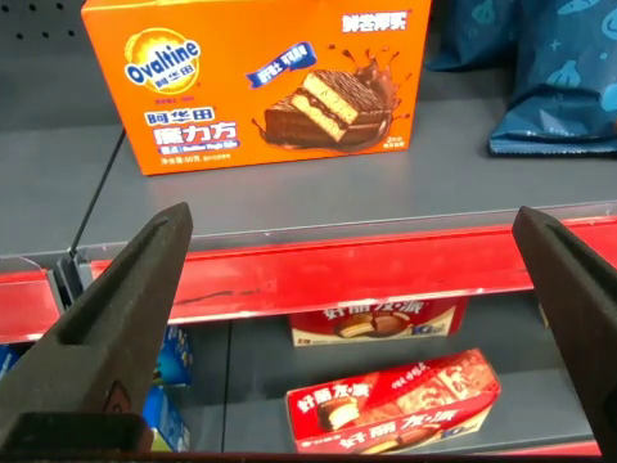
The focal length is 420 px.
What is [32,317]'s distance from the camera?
0.25m

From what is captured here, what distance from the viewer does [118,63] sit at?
0.842 feet

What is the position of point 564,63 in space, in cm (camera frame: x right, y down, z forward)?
(18.0, -11.8, 28.4)

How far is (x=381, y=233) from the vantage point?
27.1 cm

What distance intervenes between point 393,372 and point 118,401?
53.2 centimetres

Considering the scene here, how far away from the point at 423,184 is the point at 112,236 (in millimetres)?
209

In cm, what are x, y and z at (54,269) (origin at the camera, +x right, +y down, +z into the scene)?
(-14.8, 2.2, 25.2)

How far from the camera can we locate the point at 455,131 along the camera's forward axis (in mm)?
338

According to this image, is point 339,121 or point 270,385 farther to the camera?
point 270,385

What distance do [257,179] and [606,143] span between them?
0.26 metres

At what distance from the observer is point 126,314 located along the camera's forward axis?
0.08 meters

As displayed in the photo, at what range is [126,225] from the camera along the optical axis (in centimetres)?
27.5

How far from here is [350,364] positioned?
702 mm

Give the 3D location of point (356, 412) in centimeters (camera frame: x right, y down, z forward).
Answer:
(6.2, 22.9, 53.0)

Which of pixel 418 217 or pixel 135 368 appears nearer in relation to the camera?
pixel 135 368

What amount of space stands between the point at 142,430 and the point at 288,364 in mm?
676

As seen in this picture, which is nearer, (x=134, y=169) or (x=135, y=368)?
(x=135, y=368)

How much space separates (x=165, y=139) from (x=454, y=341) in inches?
23.72

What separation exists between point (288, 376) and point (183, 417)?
0.571 feet

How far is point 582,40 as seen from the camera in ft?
0.90

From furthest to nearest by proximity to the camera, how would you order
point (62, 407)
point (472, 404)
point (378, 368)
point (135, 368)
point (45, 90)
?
point (378, 368)
point (472, 404)
point (45, 90)
point (135, 368)
point (62, 407)

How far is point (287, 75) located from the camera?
0.28 meters

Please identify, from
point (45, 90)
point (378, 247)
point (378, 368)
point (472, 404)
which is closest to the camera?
point (378, 247)
